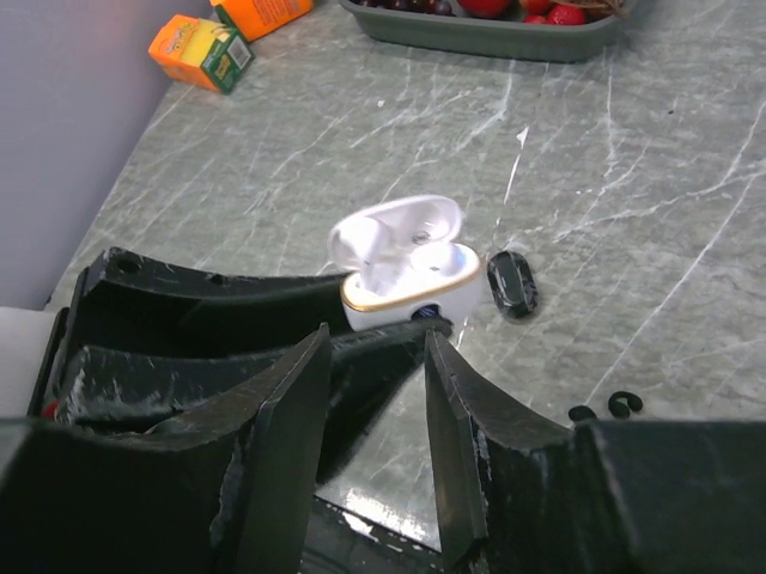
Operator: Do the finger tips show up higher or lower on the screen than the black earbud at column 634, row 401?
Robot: Higher.
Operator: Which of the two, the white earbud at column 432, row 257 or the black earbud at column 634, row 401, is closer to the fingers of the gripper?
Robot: The white earbud.
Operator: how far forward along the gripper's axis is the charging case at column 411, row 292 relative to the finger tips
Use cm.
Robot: 2.5 cm.
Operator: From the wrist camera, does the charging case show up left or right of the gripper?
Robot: Right.
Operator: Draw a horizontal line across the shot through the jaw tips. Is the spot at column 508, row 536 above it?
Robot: No.
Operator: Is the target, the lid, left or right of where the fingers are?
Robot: Right.
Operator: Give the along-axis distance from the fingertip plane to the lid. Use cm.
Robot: 5.5 cm.
